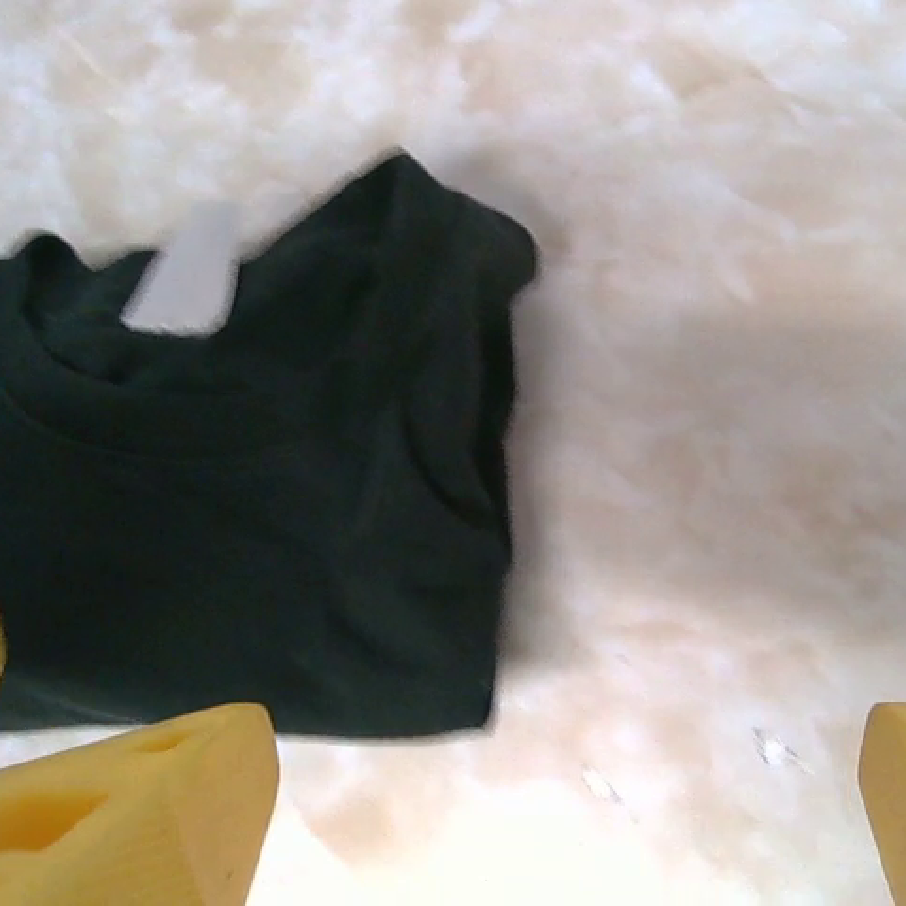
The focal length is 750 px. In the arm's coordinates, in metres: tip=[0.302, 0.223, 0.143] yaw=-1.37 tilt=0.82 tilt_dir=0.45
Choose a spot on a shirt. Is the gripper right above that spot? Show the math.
Shirt: pixel (242, 510)
Spot straight below the gripper: (686, 727)
Offset right in the picture ≈ -0.123 m
Offset up in the picture ≈ 0.063 m
Picture right, in the arm's axes = (cos(yaw), sin(yaw)) = (cos(-1.37), sin(-1.37)) = (0.199, -0.980)
Picture up, in the arm's axes = (-sin(yaw), cos(yaw)) = (0.980, 0.199)
Move = offset right × picture right + offset up × picture up = -0.123 × (0.199, -0.980) + 0.063 × (0.980, 0.199) = (0.037, 0.133) m
Goal = tip + move = (0.302, 0.223) + (0.037, 0.133) = (0.339, 0.356) m
Length of the move = √(0.037² + 0.133²) = 0.138 m
Lined up (within 0.02 m)? 0.138 ≥ 0.02, so no
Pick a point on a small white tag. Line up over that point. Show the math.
Small white tag: pixel (184, 287)
Spot straight below the gripper: (686, 727)
Offset right in the picture ≈ -0.141 m
Offset up in the picture ≈ 0.131 m
Picture right, in the arm's axes = (cos(yaw), sin(yaw)) = (cos(-1.37), sin(-1.37)) = (0.199, -0.980)
Picture up, in the arm's axes = (-sin(yaw), cos(yaw)) = (0.980, 0.199)
Move = offset right × picture right + offset up × picture up = -0.141 × (0.199, -0.980) + 0.131 × (0.980, 0.199) = (0.100, 0.164) m
Goal = tip + move = (0.302, 0.223) + (0.100, 0.164) = (0.402, 0.387) m
Length of the move = √(0.100² + 0.164²) = 0.192 m
Lined up already (within 0.02 m)? 0.192 ≥ 0.02, so no
